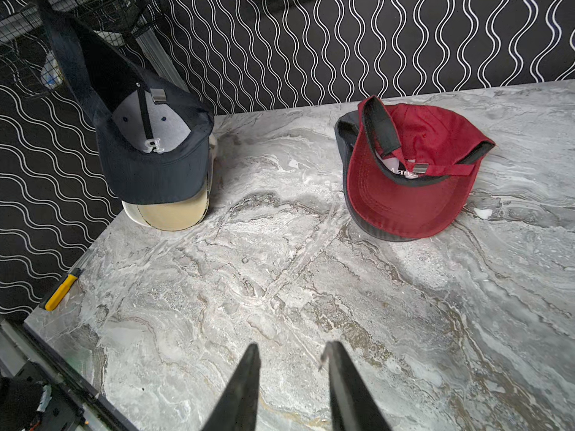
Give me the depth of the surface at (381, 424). Looks like 6.0 cm.
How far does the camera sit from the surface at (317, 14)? I'd estimate 57.2 cm.
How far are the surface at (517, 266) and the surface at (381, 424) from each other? About 35.3 cm apart.
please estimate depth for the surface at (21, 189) That's 60.8 cm.
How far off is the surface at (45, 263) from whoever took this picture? Roughly 65.6 cm from the viewpoint.
